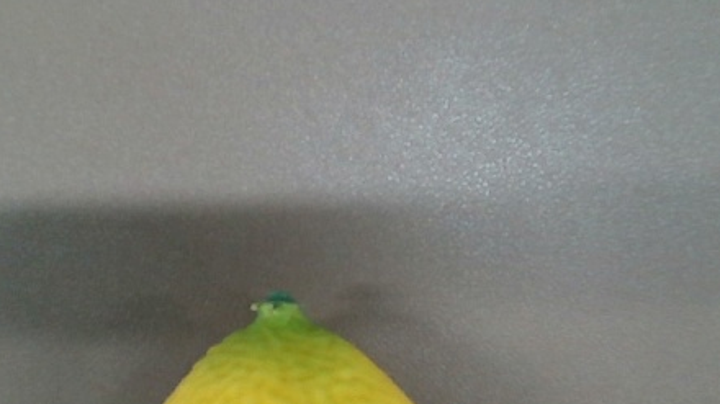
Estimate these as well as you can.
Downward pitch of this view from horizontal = 87°
